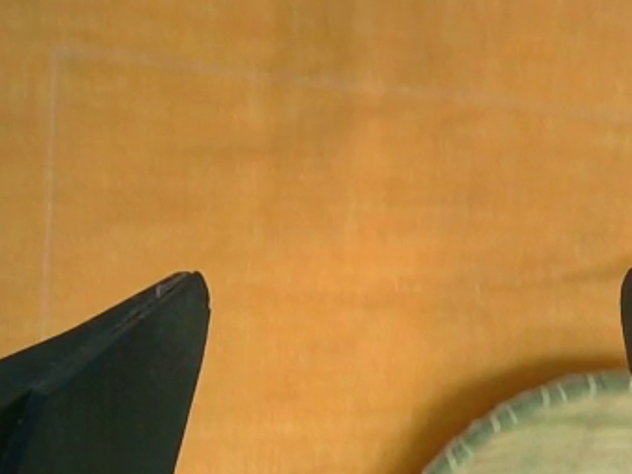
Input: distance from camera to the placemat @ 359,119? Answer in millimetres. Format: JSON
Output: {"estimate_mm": 250}
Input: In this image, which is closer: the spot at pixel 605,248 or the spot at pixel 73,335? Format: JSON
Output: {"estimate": "spot at pixel 73,335"}
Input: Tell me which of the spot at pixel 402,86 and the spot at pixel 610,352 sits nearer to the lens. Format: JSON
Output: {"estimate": "spot at pixel 402,86"}
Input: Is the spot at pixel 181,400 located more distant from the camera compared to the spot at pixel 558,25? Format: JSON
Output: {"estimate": false}
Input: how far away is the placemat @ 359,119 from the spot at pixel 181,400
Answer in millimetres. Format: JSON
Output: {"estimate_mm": 138}
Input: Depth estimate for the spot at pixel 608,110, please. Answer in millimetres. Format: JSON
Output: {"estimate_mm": 267}
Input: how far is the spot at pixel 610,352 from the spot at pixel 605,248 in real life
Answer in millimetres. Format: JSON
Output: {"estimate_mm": 48}
